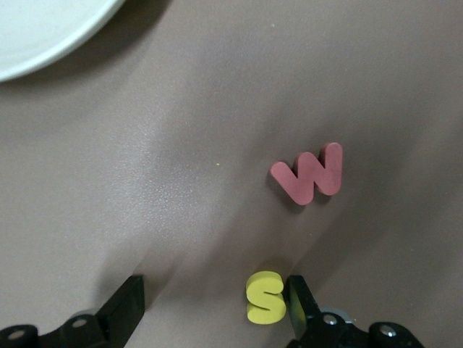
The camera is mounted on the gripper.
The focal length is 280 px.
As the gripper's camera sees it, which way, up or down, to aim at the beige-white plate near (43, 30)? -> up
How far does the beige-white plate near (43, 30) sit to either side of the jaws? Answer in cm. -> 7.2 centimeters to the left
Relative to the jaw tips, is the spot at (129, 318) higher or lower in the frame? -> lower
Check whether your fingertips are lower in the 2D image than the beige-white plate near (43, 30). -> yes
